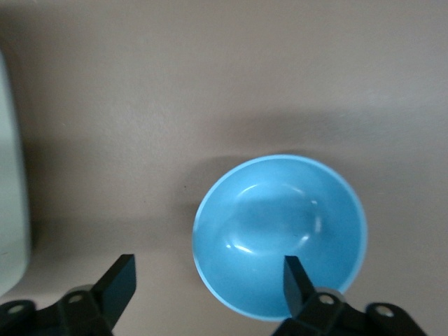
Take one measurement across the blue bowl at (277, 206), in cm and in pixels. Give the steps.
Physical span ≈ 13.5 cm
Opposite edges: (198, 270), (357, 198)
Span in the image = √((357 − 198)² + (270 − 198)²) = 175 px
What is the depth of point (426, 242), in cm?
26.8
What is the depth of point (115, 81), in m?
0.24
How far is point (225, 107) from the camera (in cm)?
24.5
